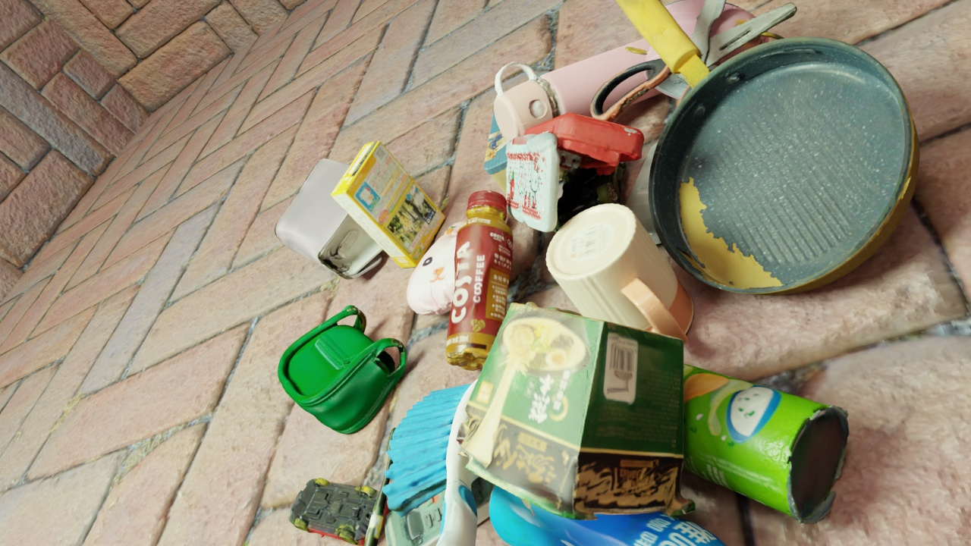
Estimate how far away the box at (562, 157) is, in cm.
64.6
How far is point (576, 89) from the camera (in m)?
0.736
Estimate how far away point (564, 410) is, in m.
0.369
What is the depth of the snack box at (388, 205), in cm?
85.6
